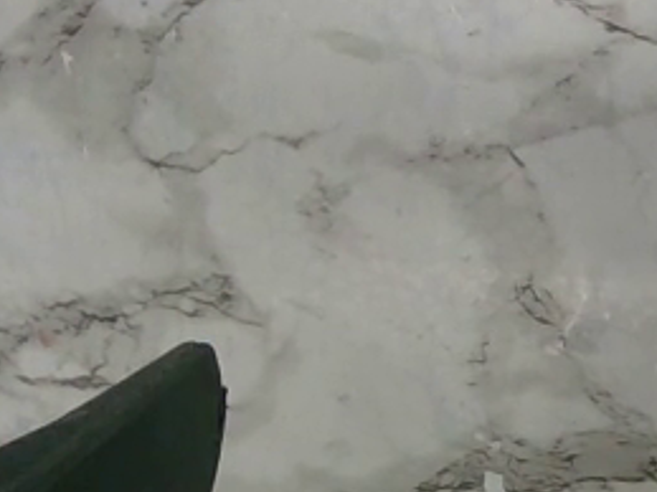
Operator: I want to know how far the point at [303, 107] is from the camera.
Options: 21.6 in | 10.3 in
Robot: 10.3 in
Operator: Give me the range from the camera to the point at [90, 445].
Options: 2.7 in | 6.6 in | 10.3 in | 4.2 in
Robot: 4.2 in
Operator: Tell me the distance from the viewpoint to the point at [82, 437].
Options: 4.3 in | 6.4 in | 2.9 in | 9.5 in
Robot: 4.3 in
Operator: How far back from the lens is the point at [620, 325]?
Options: 9.1 in | 4.2 in | 20.0 in | 1.9 in
Robot: 9.1 in
Operator: From the camera, how far is the point at [483, 16]?
Options: 2.2 in | 4.5 in | 9.2 in | 1.1 in
Robot: 9.2 in
